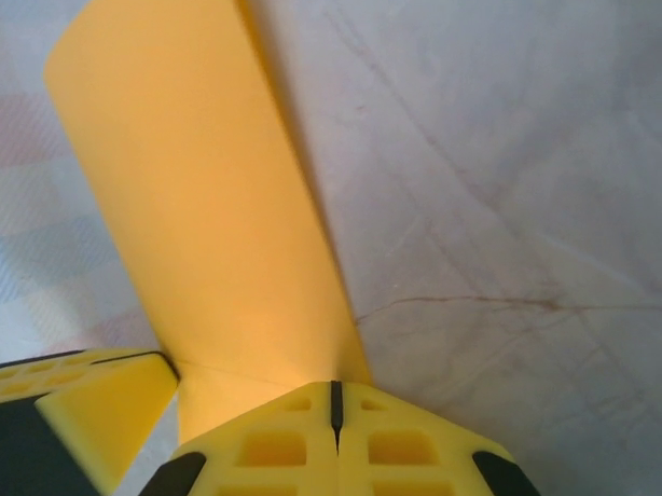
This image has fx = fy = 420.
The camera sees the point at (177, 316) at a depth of 13.3 centimeters.
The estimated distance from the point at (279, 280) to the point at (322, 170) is 2.9 centimeters.
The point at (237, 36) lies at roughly 7.7 centimeters from the camera.
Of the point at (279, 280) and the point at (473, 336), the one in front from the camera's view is the point at (473, 336).
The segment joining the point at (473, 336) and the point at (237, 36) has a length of 6.7 centimeters.
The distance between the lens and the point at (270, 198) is 8.6 centimeters.
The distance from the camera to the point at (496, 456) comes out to 6.1 centimeters.
